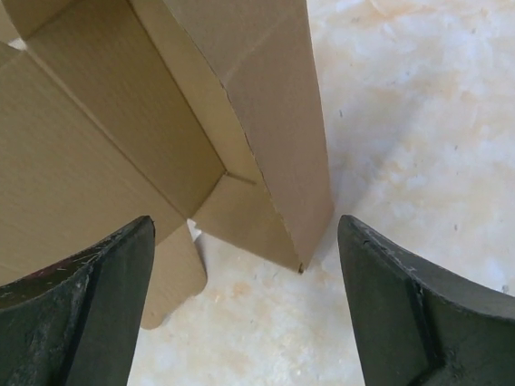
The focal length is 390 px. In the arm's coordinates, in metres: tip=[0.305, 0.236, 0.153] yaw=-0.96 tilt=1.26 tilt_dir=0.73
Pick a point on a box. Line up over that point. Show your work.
Box: at (148, 116)
Going straight down, the gripper lands at: (315, 269)
Offset right in the picture ≈ -0.070 m
Offset up in the picture ≈ 0.073 m
Picture right, in the arm's axes = (cos(yaw), sin(yaw)) = (cos(-0.96), sin(-0.96)) = (0.574, -0.819)
Picture up, in the arm's axes = (-sin(yaw), cos(yaw)) = (0.819, 0.574)
Move = offset right * picture right + offset up * picture up = -0.070 * (0.574, -0.819) + 0.073 * (0.819, 0.574) = (0.020, 0.099) m
New position = tip + move = (0.305, 0.236) + (0.020, 0.099) = (0.325, 0.335) m
Length of the move = sqrt(0.020^2 + 0.099^2) = 0.101 m
Lined up to begin with (within 0.02 m)? 0.101 >= 0.02, so no
